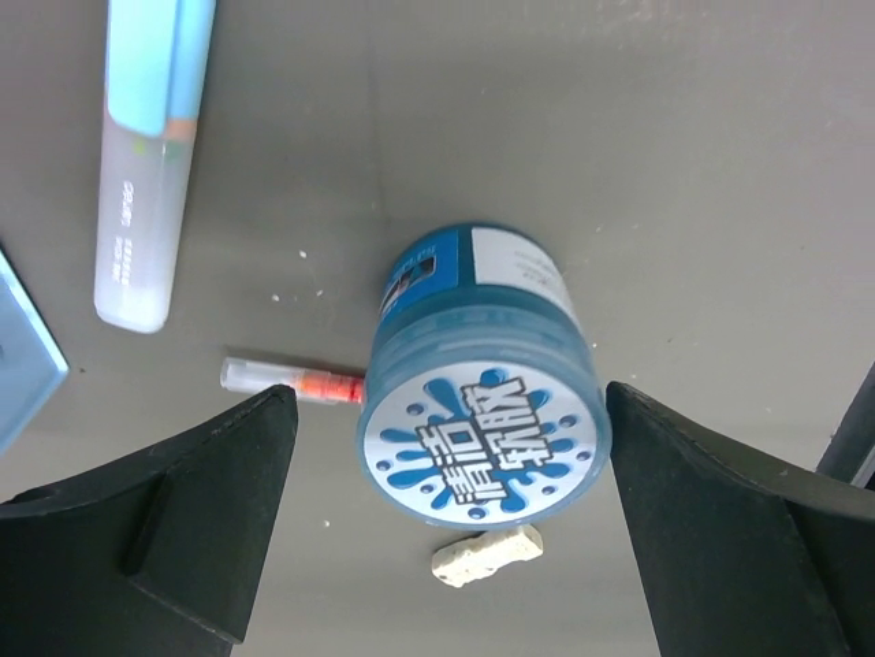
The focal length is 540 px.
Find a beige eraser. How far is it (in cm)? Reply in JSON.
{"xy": [469, 560], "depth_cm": 26.1}
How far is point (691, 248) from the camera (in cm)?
17.8
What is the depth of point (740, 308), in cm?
19.1
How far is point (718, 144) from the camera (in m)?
0.158
